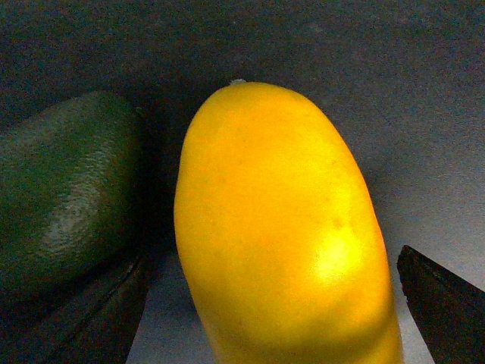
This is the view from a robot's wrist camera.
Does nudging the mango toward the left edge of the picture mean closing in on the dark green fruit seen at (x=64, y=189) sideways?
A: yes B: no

A

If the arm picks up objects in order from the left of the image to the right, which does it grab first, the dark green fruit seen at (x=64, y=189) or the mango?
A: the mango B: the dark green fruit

B

